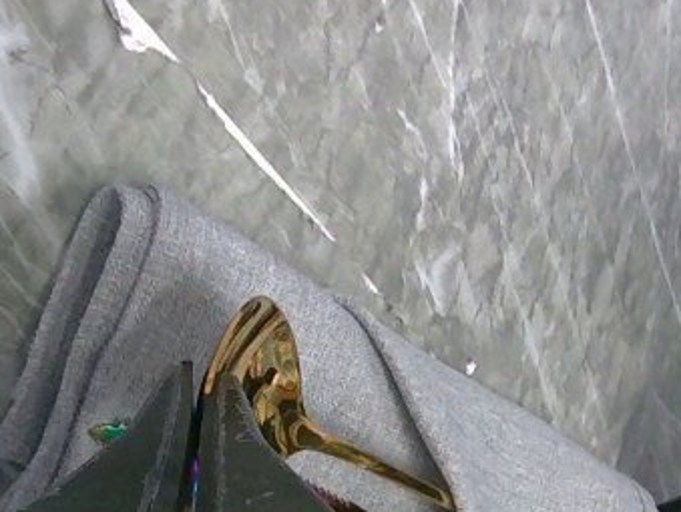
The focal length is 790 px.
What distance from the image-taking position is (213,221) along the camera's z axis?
19.5cm

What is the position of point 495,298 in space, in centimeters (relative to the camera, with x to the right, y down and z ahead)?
(5.5, 1.6, 29.6)

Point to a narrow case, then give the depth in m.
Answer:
(483, 456), 0.244 m

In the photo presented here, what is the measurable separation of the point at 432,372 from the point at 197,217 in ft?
0.288

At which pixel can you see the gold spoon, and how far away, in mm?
(262, 366), 161 mm

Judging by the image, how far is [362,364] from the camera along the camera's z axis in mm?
218

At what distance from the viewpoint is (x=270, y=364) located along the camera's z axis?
0.536ft

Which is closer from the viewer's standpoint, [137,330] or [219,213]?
[137,330]

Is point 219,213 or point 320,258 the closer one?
point 219,213

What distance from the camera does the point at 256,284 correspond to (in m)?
0.196

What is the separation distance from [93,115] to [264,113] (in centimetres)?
5.4

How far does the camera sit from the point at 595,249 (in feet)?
1.122

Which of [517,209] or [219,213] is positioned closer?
[219,213]

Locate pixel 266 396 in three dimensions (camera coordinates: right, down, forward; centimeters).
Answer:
(-1.6, 3.0, 16.4)

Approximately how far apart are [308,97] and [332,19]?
0.028 m

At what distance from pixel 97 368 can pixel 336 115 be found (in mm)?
115

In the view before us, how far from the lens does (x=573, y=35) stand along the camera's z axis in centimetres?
34.0

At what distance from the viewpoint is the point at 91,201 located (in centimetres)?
19.1

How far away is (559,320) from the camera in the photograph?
1.058 ft
